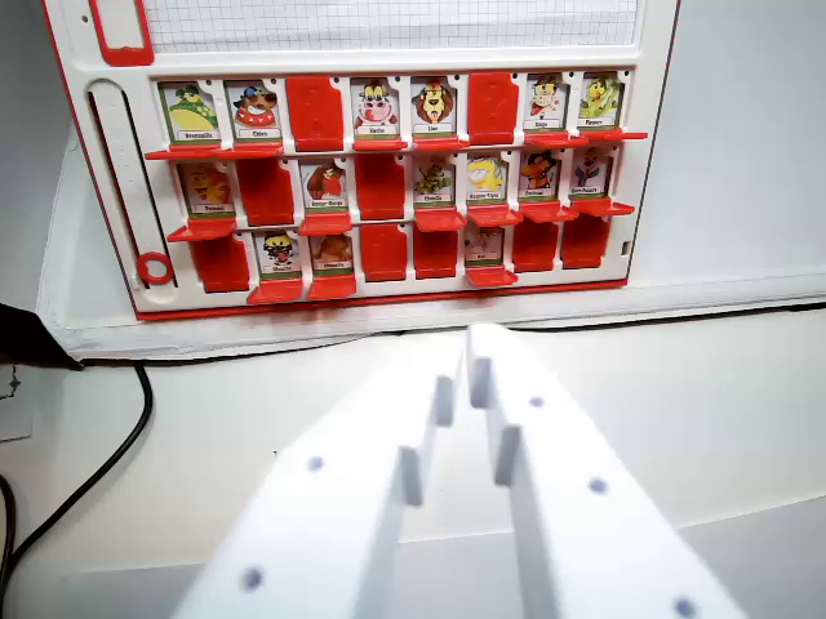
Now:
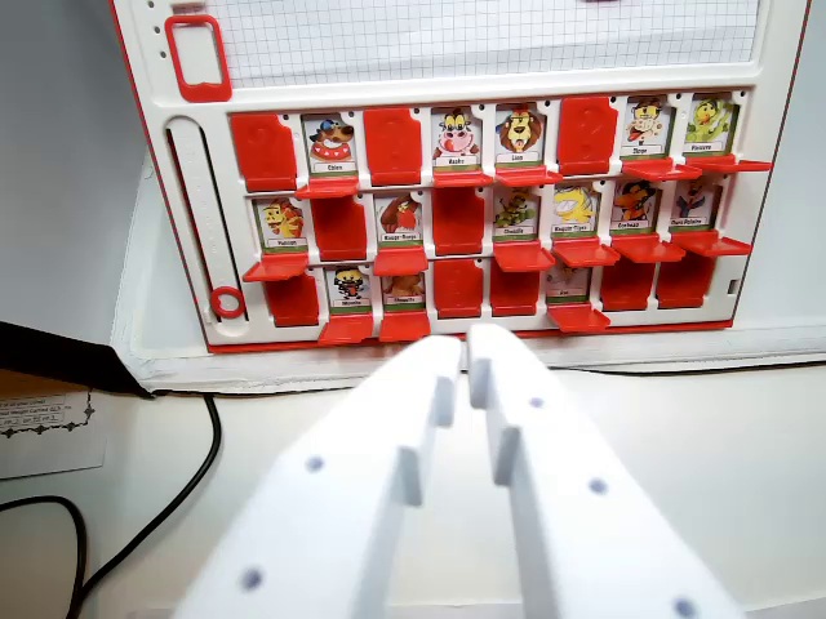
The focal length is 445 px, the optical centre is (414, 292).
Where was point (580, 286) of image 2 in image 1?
[494, 250]
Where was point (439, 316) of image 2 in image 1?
[366, 279]
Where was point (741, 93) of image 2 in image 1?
[625, 72]
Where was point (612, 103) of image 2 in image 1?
[513, 79]
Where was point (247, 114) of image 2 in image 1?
[169, 78]
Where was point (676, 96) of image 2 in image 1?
[569, 74]
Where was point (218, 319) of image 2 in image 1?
[146, 285]
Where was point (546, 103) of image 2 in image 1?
[456, 77]
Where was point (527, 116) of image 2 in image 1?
[439, 89]
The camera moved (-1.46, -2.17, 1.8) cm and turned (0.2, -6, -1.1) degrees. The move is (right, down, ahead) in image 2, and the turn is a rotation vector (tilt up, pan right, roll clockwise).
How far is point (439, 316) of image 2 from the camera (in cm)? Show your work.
Same point in image 1: (366, 279)
Lens distortion: small
Without the rotation = (366, 279) rotated by (-0.2, 6, 1.1) degrees = (413, 280)
Disparity in y = 280 − 316 = -36 px
Pixels from centre = 280 − 292 = -12 px
Depth = (focal length × move down − pixels from centre × move ahead) ÷ disparity = (445 × (-2.17) − (-12) × 1.8) ÷ (-36) = (-965.65 − (-21.6)) ÷ (-36) = -944.05 ÷ (-36) = 26.2 cm
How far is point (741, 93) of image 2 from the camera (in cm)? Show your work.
Same point in image 1: (625, 72)
Lens distortion: small
Without the rotation = (625, 72) rotated by (-0.2, 6, 1.1) degrees = (689, 66)
Disparity in x = 689 − 741 = -52 px
Pixels from centre = 689 − 414 = 275 px
Depth = (focal length × move right − pixels from centre × move ahead) ÷ disparity = (445 × (-1.46) − 275 × 1.8) ÷ (-52) = (-649.7 − 495) ÷ (-52) = -1144.7 ÷ (-52) = 22.0 cm
